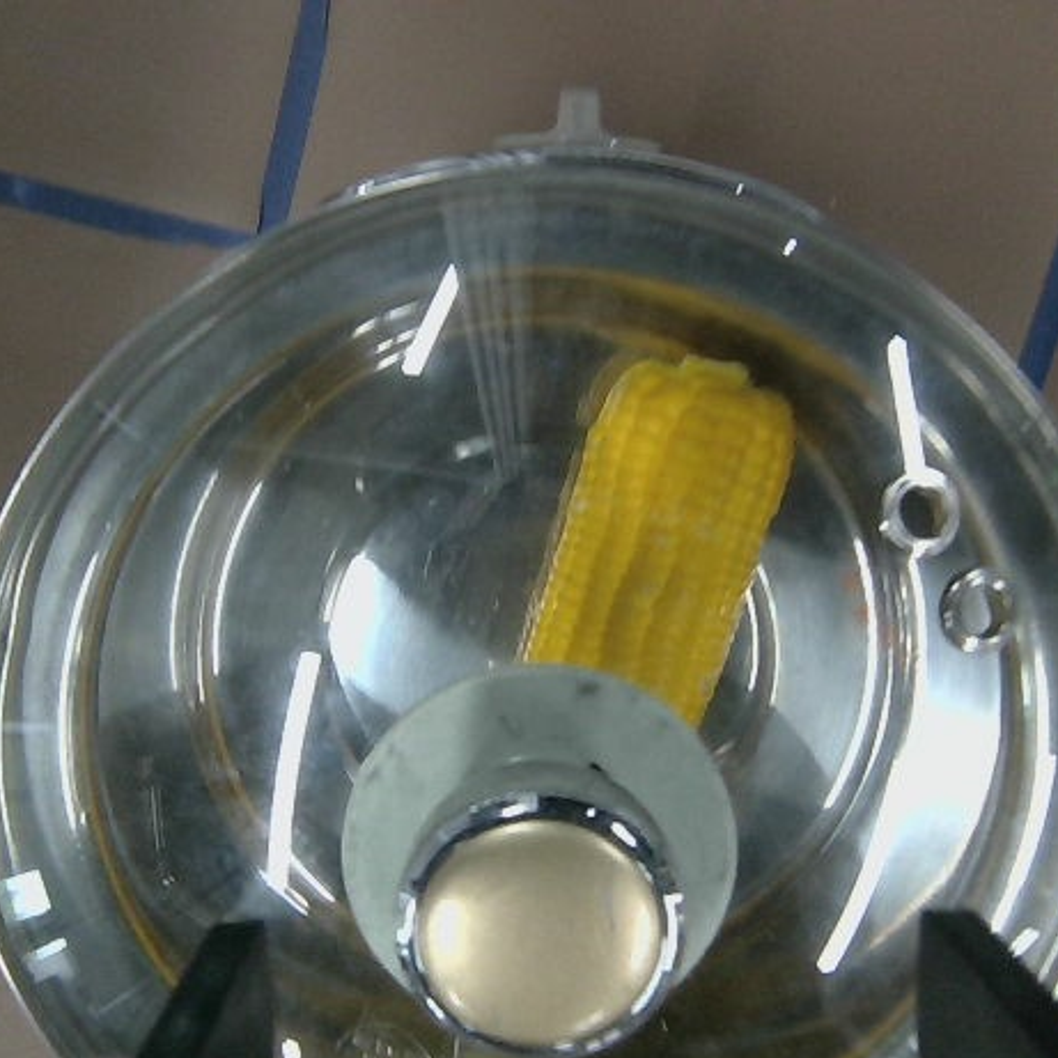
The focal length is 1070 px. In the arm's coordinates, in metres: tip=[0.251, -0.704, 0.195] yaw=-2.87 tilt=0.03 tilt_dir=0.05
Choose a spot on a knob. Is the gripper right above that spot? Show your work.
Knob: at (538, 932)
Where the gripper would land: (585, 935)
Offset right in the picture ≈ -0.007 m
Offset up in the picture ≈ 0.001 m
Picture right, in the arm's axes = (cos(yaw), sin(yaw)) = (cos(-2.87), sin(-2.87)) = (-0.963, -0.268)
Picture up, in the arm's axes = (-sin(yaw), cos(yaw)) = (0.268, -0.963)
Move = offset right · picture right + offset up · picture up = -0.007 · (-0.963, -0.268) + 0.001 · (0.268, -0.963) = (0.007, 0.001) m
Target = tip + move = (0.251, -0.704) + (0.007, 0.001) = (0.258, -0.703) m
Distance to move = √(0.007² + 0.001²) = 0.007 m
Lined up (within 0.02 m)? 0.007 < 0.02, so yes
